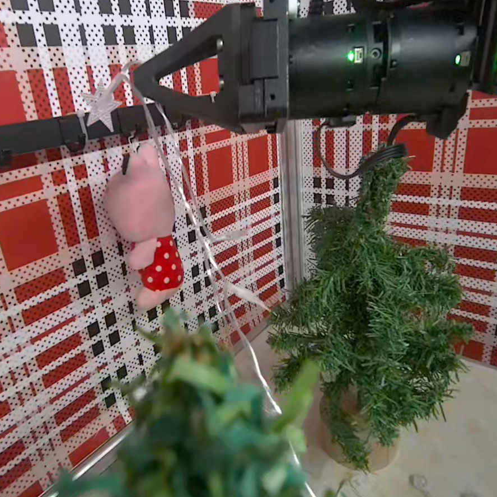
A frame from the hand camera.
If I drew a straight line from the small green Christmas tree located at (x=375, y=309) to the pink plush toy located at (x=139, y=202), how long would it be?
Approx. 30.0 cm.
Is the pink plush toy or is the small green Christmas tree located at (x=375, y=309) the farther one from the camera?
The pink plush toy.
